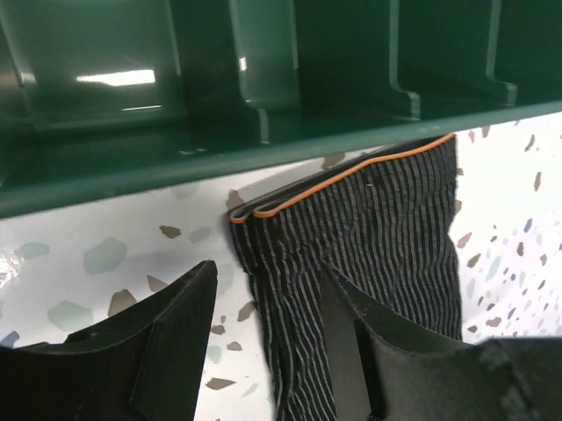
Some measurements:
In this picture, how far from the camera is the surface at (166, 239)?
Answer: 164 millimetres
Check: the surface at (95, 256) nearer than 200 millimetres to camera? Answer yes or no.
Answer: yes
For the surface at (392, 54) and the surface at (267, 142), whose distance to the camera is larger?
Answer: the surface at (392, 54)
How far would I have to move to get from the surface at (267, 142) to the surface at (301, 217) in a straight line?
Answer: 91 millimetres
